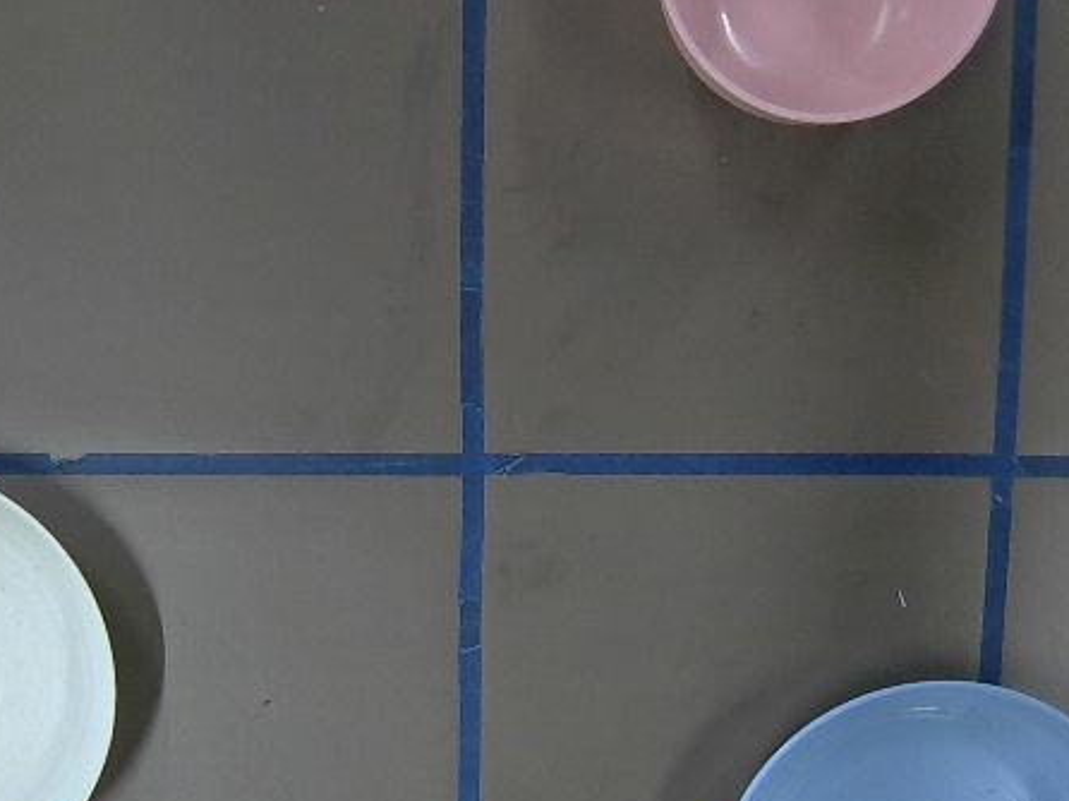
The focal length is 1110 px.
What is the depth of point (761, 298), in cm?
49.3
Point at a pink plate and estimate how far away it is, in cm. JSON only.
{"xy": [818, 58], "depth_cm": 47.5}
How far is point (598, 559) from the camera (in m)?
0.508
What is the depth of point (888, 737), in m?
0.508
